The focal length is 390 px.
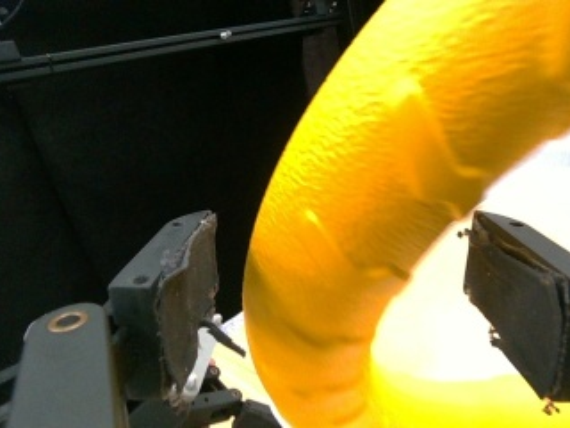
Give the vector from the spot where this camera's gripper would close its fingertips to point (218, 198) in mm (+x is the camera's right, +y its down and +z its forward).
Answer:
(-222, -54, 1117)

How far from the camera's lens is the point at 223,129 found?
3.927ft

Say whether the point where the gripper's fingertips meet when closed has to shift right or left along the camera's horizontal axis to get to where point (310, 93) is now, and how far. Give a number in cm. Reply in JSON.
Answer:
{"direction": "right", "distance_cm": 8.0}

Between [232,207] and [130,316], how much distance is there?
119.4 cm

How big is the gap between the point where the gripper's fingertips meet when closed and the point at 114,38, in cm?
104.5

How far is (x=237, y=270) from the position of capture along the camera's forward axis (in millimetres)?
1306

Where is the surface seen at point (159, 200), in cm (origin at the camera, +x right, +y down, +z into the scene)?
(-35.5, -3.8, 112.3)

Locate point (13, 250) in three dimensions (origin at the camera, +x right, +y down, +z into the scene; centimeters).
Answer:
(-64.5, 8.7, 95.5)

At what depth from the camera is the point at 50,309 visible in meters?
1.026

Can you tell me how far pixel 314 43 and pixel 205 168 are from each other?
0.596 m

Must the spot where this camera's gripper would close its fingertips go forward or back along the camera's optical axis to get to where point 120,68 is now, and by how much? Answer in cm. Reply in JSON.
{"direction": "forward", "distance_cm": 88.2}

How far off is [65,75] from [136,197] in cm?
34.0

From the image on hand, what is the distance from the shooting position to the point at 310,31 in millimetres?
1275

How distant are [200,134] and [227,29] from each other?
0.299 m

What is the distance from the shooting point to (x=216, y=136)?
1.185m

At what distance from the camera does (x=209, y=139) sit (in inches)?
46.21

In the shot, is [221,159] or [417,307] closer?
[417,307]

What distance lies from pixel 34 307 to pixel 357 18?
1.281 m

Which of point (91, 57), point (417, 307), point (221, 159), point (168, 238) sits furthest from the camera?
point (221, 159)

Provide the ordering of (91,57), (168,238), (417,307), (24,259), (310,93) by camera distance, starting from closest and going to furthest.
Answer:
(168,238), (417,307), (91,57), (24,259), (310,93)

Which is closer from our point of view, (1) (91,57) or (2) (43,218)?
(1) (91,57)

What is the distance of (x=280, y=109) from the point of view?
1329mm

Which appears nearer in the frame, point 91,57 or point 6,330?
point 91,57

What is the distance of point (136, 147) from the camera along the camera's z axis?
1.059 metres

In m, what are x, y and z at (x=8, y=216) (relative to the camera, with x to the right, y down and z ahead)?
(-0.644, 0.006, 0.936)

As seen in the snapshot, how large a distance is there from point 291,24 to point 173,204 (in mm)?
657

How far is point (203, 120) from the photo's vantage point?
1152 mm
